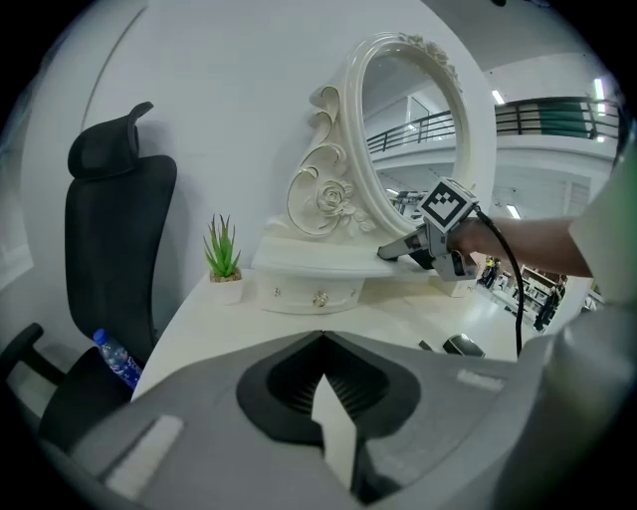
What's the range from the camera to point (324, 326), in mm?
approx. 219 millimeters
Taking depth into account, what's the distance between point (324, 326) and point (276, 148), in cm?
approx. 38.4 centimeters
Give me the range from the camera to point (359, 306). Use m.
approx. 0.284 meters
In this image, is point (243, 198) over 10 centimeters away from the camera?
yep
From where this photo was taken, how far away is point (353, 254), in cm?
approx. 29.0 centimeters
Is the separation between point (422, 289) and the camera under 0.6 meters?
yep
